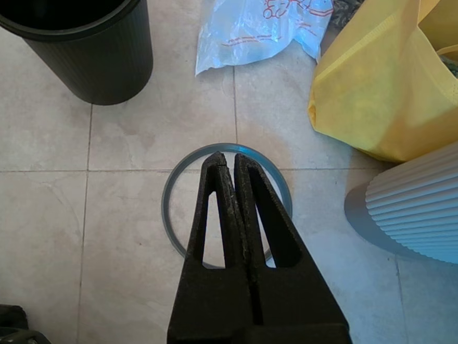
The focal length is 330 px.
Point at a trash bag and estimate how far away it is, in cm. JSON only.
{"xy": [257, 17], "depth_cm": 65.8}
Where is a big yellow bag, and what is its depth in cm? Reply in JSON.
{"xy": [391, 103], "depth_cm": 52.6}
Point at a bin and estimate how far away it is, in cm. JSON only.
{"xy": [83, 54], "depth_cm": 49.4}
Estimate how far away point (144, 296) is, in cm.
62.4
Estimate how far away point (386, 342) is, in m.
0.62
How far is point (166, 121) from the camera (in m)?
0.70
